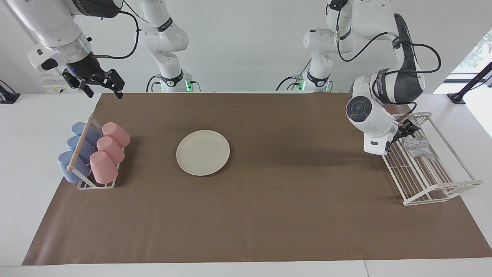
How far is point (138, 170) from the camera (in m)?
0.97
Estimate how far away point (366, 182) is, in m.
0.96
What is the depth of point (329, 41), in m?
1.11
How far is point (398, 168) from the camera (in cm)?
98.3
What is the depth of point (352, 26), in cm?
74.9
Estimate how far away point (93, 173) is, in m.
0.83
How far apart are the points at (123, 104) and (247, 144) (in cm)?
66.3
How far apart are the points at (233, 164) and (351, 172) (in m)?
0.49
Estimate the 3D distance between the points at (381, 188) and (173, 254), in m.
0.83
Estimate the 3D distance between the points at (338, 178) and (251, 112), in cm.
50.2
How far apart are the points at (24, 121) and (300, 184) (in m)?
1.30
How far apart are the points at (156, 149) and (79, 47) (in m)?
0.55
